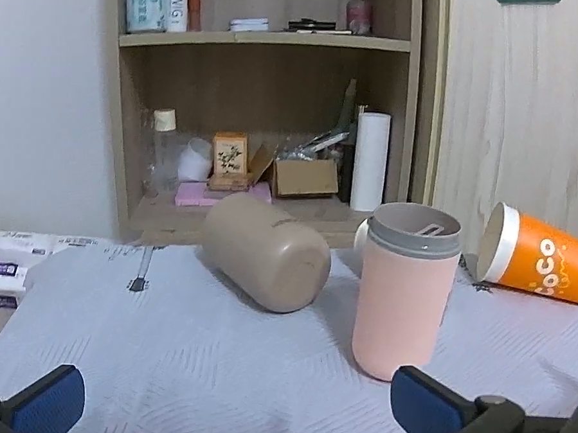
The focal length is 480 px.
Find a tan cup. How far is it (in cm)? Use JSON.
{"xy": [269, 260], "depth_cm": 36.6}
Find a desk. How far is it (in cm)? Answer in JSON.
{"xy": [201, 376], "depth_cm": 32.3}
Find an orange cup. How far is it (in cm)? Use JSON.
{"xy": [545, 263], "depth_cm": 38.4}
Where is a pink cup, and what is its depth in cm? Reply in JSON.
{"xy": [404, 292], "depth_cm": 27.6}
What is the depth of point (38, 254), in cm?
94.6
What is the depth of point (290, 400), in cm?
30.3
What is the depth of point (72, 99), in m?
1.051
